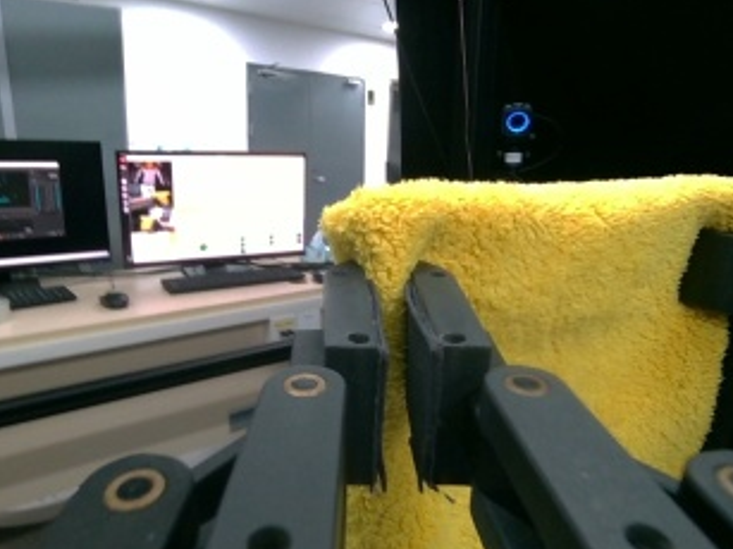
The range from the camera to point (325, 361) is 8.0 cm.
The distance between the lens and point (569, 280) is 14.8 cm.
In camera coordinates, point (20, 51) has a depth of 147.0 cm.
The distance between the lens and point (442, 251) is 12.2 cm.
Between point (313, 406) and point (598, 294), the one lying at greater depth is point (598, 294).
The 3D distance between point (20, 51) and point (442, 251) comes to 183.3 cm.
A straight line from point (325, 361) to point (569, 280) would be 9.3 cm long.
